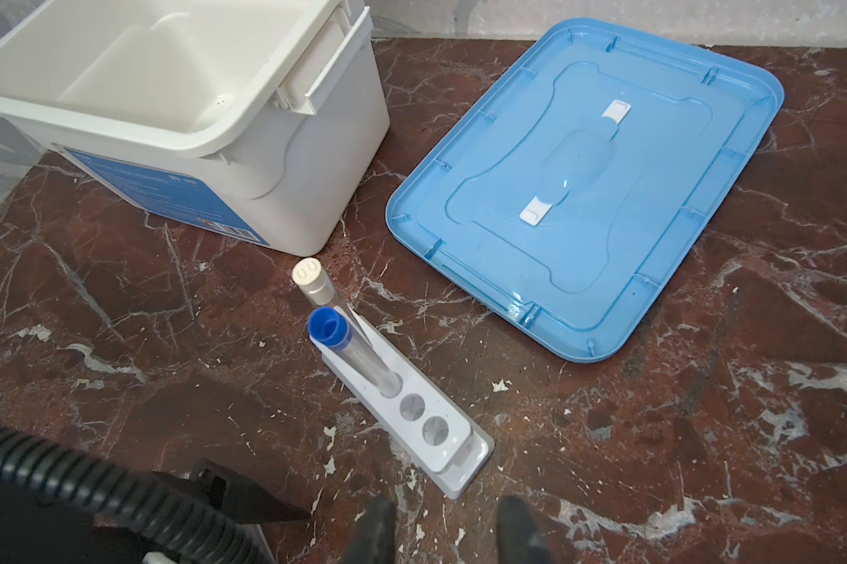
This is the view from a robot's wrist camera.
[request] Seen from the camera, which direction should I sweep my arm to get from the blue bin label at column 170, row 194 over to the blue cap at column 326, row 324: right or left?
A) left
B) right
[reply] B
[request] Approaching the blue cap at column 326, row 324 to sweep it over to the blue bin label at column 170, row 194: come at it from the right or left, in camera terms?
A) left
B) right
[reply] B
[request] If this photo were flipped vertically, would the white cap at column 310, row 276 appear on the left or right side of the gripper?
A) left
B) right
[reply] A
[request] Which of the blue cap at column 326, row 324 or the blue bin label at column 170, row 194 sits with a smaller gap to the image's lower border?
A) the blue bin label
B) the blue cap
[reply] B
